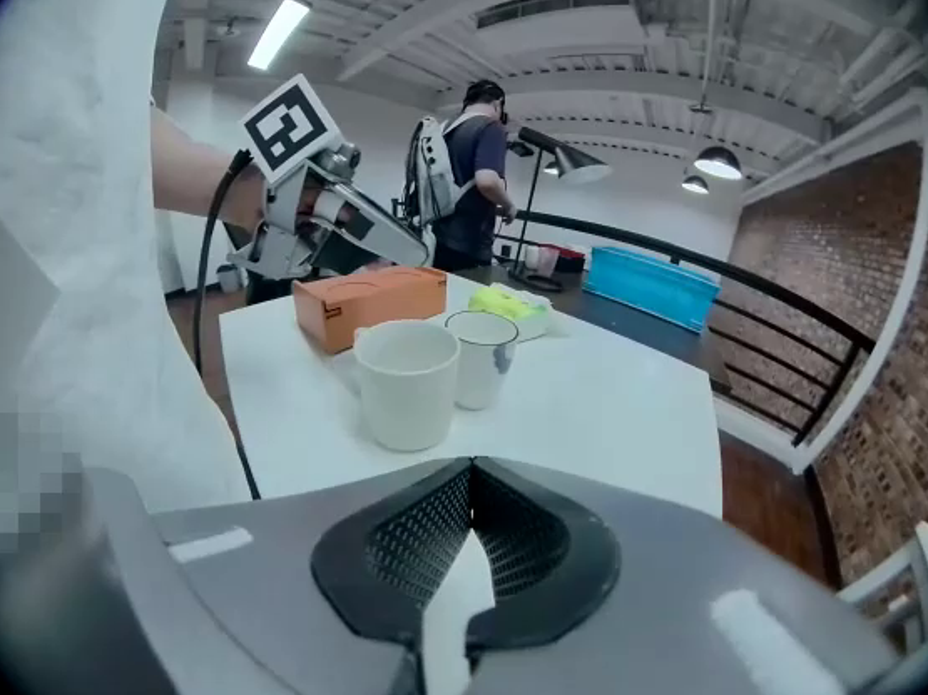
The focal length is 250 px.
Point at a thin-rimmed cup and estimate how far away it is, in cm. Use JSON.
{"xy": [480, 360], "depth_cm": 24.4}
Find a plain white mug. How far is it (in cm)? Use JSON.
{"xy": [410, 386], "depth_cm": 18.3}
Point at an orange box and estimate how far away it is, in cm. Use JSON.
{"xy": [370, 309], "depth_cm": 36.8}
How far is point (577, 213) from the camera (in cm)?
483.9
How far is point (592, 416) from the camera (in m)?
0.29
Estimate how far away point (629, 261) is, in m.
0.69
